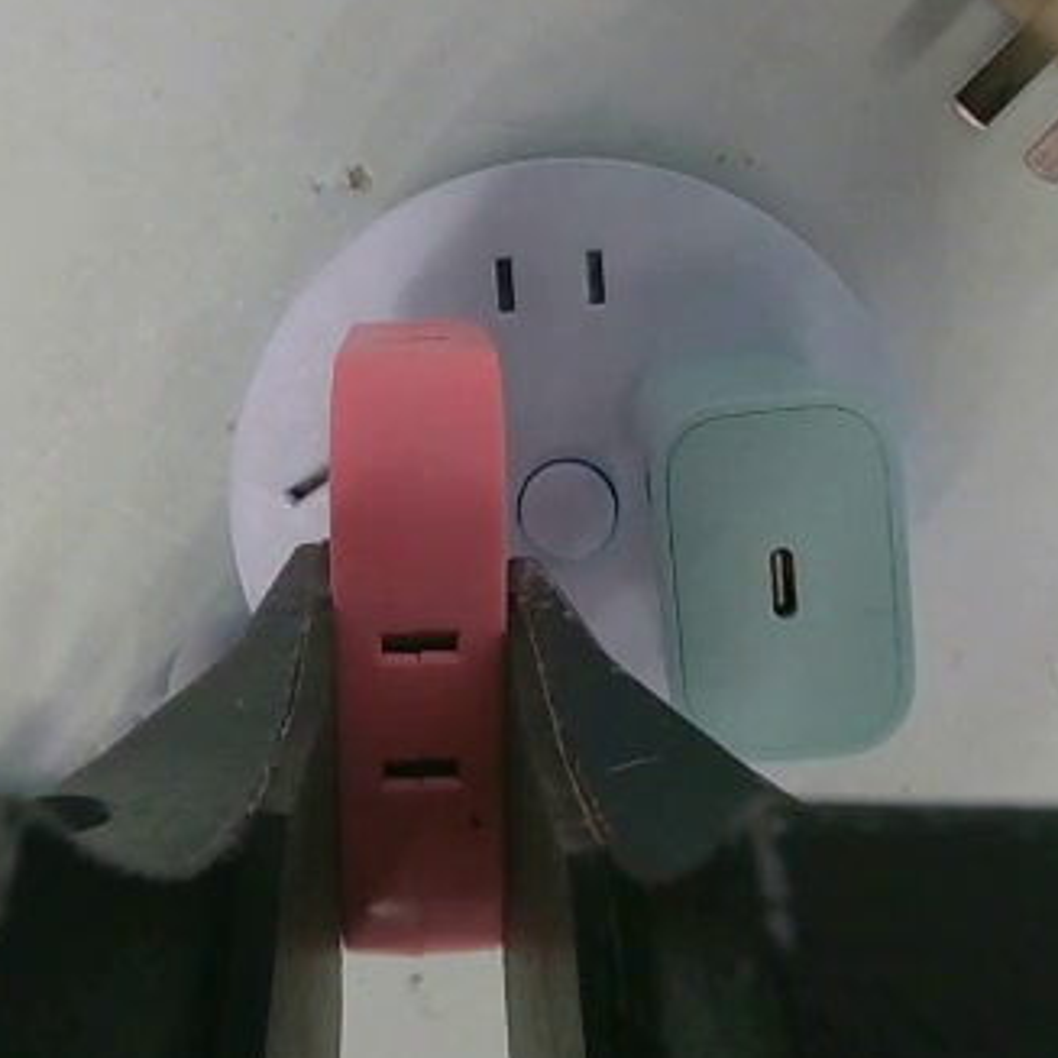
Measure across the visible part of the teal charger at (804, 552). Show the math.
Physical span ≈ 2.7 cm
Edge pixels: (663, 571), (903, 539)
Apparent span = √((903 - 663)² + (571 - 539)²) = 242 px
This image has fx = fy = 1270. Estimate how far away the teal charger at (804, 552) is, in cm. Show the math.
Depth = focal length × physical span / apparent span = 1270 × 2.7 / 242 = 14.2 cm
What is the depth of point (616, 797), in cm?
7.9
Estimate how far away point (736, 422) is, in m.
0.138
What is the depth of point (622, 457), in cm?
18.0
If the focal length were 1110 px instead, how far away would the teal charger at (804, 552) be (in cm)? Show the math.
Depth = focal length × physical span / apparent span = 1110 × 2.7 / 242 = 12.4 cm
